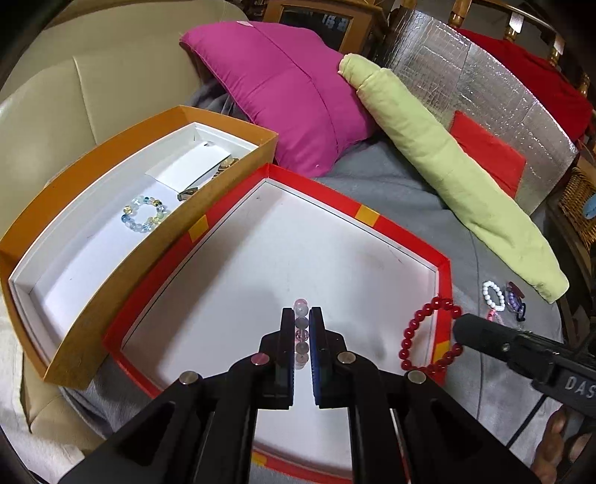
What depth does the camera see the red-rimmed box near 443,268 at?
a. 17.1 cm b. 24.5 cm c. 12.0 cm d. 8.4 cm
b. 24.5 cm
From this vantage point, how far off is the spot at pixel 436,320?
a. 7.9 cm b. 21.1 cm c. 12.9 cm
b. 21.1 cm
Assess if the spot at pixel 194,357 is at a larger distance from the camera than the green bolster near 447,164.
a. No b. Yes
a. No
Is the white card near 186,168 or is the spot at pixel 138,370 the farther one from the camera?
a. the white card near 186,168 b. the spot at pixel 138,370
a. the white card near 186,168
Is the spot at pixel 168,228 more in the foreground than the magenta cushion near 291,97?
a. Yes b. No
a. Yes
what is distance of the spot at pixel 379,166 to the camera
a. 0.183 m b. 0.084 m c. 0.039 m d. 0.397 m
d. 0.397 m
